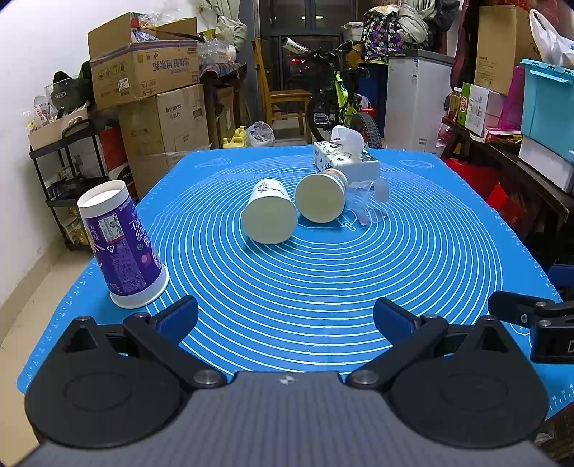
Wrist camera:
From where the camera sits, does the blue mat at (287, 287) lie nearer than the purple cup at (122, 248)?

No

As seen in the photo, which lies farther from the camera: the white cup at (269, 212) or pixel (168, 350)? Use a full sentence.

Of the white cup at (269, 212) and pixel (168, 350), the one sitting further away is the white cup at (269, 212).

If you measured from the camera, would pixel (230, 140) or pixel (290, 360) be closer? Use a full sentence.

Between pixel (230, 140) and pixel (290, 360), the lens is nearest to pixel (290, 360).

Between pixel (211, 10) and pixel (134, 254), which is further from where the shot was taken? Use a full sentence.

Between pixel (134, 254) and pixel (211, 10), the greater distance from the camera belongs to pixel (211, 10).

